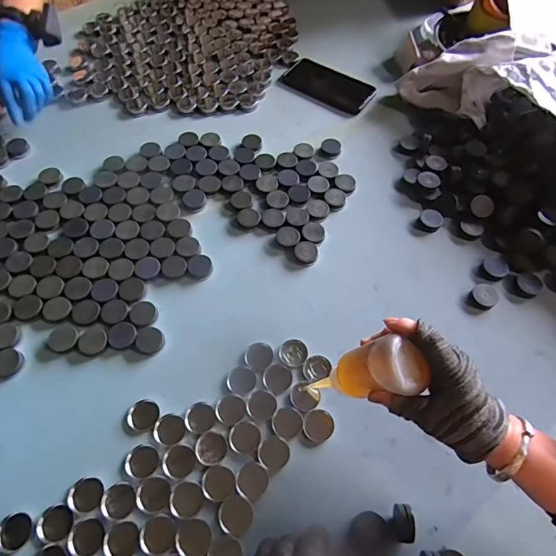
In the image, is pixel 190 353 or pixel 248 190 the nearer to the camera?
pixel 190 353

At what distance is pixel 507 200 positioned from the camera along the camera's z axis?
23.51 inches

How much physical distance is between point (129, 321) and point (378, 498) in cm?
34.8

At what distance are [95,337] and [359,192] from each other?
1.382 ft

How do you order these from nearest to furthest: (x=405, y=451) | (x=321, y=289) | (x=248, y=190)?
(x=405, y=451) → (x=321, y=289) → (x=248, y=190)

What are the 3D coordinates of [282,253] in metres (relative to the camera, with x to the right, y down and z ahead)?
(0.007, -0.034, 0.574)

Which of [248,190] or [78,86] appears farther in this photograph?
[78,86]

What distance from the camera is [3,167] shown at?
63.4cm

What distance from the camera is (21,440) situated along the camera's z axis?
17.51 inches

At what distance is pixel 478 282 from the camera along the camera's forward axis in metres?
0.555

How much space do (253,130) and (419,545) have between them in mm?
611

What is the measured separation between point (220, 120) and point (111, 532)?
608mm

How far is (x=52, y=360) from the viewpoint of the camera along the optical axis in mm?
492

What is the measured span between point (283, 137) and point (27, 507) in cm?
60.1

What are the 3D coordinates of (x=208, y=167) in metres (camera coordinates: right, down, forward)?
(-0.107, -0.171, 0.640)

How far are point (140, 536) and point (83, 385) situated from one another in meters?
0.173

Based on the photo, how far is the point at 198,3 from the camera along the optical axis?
0.891m

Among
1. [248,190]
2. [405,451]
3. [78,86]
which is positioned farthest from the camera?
[78,86]

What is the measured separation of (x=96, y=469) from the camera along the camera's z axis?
0.432 meters

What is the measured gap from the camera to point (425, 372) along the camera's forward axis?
0.354 meters

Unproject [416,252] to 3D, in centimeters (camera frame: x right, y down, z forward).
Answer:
(19.6, -3.6, 58.4)

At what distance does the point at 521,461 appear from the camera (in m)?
0.344
